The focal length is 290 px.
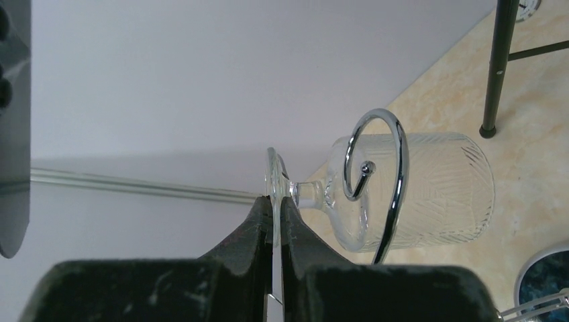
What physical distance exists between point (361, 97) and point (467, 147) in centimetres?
44.8

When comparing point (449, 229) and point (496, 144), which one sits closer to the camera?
point (449, 229)

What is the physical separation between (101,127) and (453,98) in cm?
67.6

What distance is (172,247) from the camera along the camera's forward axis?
80.3 centimetres

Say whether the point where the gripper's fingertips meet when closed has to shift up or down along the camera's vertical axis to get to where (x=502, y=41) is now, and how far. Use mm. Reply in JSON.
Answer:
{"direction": "up", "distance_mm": 120}

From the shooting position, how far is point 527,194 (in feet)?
1.145

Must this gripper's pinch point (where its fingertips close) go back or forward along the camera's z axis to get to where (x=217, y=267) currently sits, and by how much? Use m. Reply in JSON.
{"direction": "back", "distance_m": 0.115}

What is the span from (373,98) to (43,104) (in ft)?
2.083

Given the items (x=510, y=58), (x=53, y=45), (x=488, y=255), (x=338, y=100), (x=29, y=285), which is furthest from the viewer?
(x=29, y=285)

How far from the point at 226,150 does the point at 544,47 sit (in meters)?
0.604

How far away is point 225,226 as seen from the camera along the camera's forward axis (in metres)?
0.896

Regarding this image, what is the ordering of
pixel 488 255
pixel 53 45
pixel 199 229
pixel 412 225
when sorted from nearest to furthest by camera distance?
pixel 412 225 → pixel 488 255 → pixel 53 45 → pixel 199 229

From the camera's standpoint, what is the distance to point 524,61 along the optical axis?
37.5 centimetres

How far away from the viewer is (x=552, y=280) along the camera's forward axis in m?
0.299

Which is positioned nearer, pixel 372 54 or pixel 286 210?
pixel 286 210

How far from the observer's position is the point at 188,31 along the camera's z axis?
43.3 cm

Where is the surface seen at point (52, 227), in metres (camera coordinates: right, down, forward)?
(-0.570, 0.157, 0.701)

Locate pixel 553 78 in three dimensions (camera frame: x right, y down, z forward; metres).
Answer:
(0.322, -0.101, 0.344)

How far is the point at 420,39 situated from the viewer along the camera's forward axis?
46.8cm

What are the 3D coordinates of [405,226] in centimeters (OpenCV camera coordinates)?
(6.2, 3.3, 14.9)

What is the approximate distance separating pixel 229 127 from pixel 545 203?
54.0 centimetres

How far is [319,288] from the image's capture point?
0.106 ft

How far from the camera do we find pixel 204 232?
0.860m

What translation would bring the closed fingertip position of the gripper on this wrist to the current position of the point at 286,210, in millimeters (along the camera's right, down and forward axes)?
(5, -1, -30)

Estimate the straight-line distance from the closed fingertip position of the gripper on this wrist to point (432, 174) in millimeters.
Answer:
83

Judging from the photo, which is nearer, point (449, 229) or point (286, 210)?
point (286, 210)

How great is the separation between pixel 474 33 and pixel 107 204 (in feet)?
2.945
